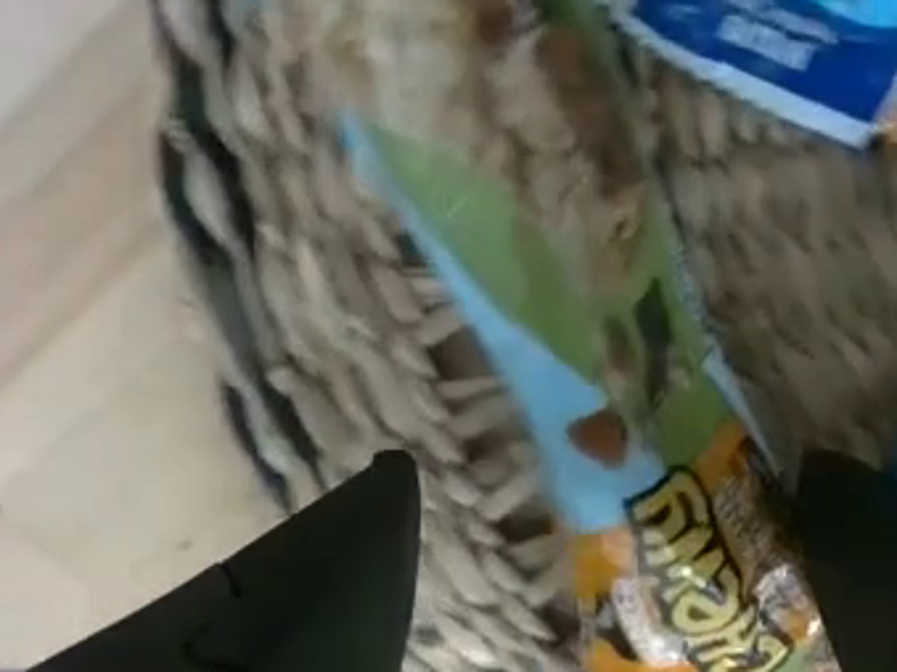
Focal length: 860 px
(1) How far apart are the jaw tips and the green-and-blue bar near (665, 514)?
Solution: 0.8 cm
